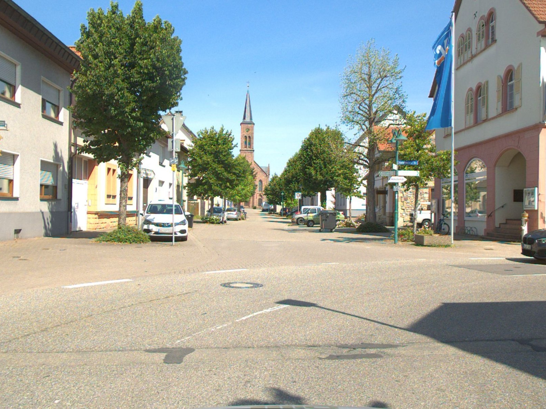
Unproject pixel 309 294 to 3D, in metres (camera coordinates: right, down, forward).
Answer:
(0.61, 1.44, 9.24)

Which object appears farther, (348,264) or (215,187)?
(215,187)

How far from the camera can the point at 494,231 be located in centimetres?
2554

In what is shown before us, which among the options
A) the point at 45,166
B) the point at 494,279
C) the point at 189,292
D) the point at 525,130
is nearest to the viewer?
the point at 189,292

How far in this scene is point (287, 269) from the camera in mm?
12552

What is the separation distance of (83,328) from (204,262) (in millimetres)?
7089

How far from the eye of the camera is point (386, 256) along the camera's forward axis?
1628 centimetres

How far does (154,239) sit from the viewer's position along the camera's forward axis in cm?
2110

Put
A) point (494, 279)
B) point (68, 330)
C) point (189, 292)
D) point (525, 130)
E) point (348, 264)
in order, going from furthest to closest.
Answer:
point (525, 130), point (348, 264), point (494, 279), point (189, 292), point (68, 330)

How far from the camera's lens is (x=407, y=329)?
6743 mm

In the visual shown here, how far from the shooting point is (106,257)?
46.4ft

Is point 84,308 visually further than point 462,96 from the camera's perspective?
No

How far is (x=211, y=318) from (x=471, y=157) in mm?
25455

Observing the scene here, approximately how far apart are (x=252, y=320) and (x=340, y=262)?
7.22m

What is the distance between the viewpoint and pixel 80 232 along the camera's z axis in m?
24.9

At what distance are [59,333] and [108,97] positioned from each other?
42.5ft

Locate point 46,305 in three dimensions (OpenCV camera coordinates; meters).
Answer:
(-3.17, 1.35, 7.68)

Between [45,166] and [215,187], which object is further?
[215,187]

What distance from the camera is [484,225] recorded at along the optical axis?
2804 cm

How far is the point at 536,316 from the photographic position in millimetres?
7687

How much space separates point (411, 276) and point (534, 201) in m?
13.3

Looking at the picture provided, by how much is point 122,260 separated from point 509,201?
19908 millimetres

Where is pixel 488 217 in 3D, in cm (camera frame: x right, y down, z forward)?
(1059, 61, 2722)
